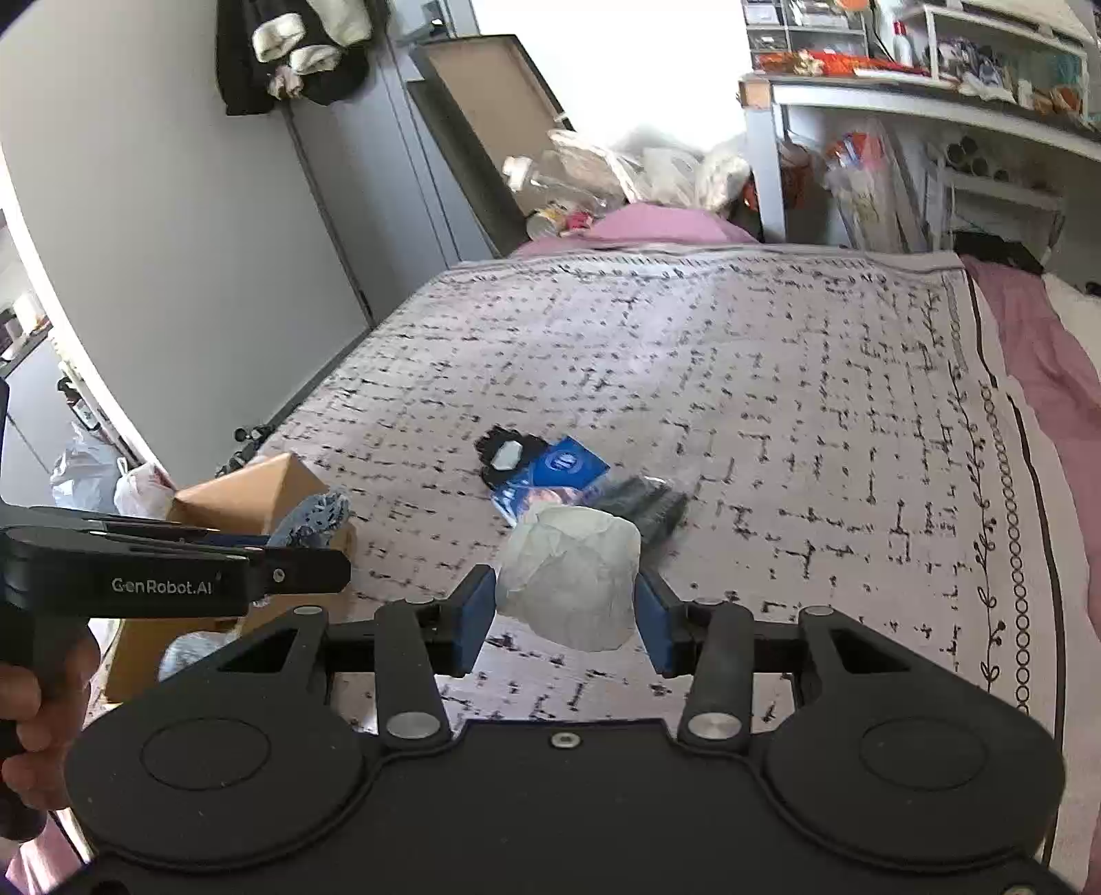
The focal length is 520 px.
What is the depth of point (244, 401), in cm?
133.9
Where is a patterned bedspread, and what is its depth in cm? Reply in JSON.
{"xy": [858, 449], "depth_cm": 32.0}
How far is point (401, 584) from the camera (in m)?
0.351
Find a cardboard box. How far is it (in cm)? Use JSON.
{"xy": [246, 501], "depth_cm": 35.6}
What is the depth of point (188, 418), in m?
1.172
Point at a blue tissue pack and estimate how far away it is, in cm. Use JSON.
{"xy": [559, 476], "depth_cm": 34.0}
